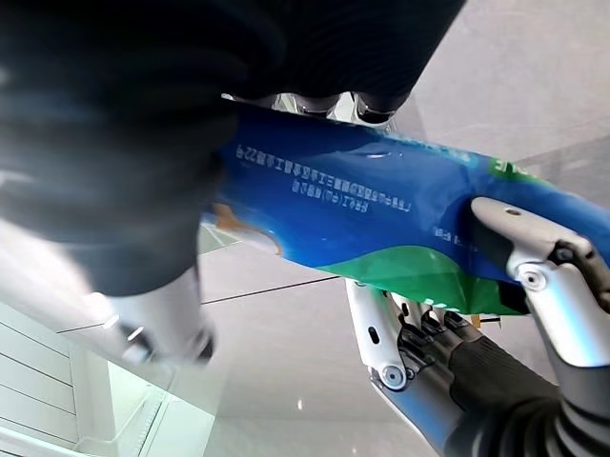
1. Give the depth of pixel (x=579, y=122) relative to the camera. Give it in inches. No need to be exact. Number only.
17
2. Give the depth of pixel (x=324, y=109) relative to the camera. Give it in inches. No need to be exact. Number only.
4
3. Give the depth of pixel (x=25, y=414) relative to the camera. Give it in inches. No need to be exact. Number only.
48
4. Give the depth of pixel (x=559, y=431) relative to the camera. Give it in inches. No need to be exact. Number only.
4
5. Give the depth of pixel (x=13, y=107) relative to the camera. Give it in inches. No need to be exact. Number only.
2
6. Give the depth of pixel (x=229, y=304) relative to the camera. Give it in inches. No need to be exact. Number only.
33
